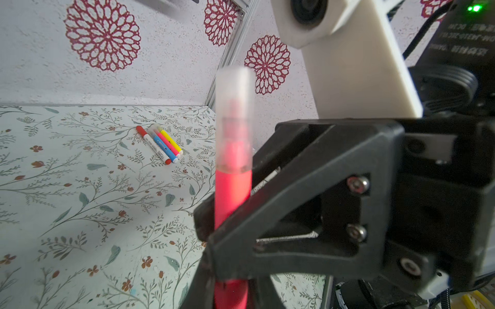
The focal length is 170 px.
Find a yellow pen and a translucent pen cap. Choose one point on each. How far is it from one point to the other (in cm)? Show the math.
Yellow pen: pixel (158, 127), depth: about 53.1 cm
Translucent pen cap: pixel (231, 133), depth: about 6.7 cm
Gap across the image: about 23.5 cm
Depth gap = 53.1 - 6.7 = 46.4 cm
Total distance = sqrt(gap across the image^2 + depth gap^2) = sqrt(23.5^2 + 46.4^2) = 52.0 cm
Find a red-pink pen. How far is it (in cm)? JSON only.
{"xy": [231, 166], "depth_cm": 6.8}
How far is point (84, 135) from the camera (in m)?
0.40
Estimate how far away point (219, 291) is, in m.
0.08
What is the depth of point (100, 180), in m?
0.34
